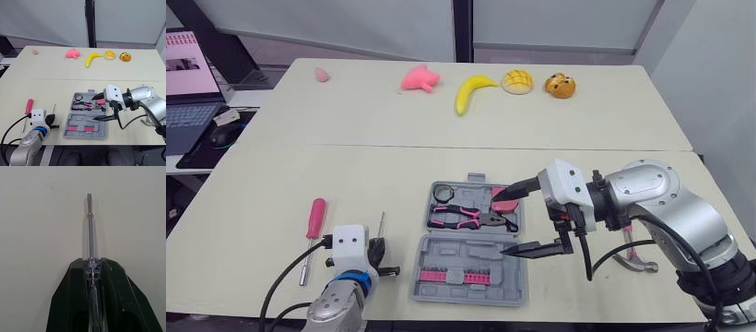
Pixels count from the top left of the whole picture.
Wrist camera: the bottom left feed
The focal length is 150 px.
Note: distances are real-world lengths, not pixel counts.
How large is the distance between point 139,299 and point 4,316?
0.070 m

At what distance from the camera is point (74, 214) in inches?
4.44

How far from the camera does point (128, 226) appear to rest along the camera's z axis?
11.0 cm

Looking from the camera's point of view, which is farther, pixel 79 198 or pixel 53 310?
pixel 79 198

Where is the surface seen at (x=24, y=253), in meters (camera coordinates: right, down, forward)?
(-0.038, 0.003, 0.098)

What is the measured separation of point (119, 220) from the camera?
0.367ft

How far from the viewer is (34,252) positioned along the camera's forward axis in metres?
0.099

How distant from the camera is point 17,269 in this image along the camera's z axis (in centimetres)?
9.3

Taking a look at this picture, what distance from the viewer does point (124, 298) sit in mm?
62

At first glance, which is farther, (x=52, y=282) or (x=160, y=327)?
(x=52, y=282)

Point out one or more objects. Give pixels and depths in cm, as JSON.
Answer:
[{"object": "slim screwdriver", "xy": [90, 229], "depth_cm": 10.6}]

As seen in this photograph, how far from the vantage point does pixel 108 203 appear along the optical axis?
4.65 inches

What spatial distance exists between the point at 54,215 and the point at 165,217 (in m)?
0.082

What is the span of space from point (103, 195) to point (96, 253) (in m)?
0.051

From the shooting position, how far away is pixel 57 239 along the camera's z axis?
103mm

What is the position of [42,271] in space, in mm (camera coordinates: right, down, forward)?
(-25, 14, 93)

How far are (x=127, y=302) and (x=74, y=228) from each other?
6.3 centimetres

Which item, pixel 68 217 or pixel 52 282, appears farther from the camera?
pixel 68 217
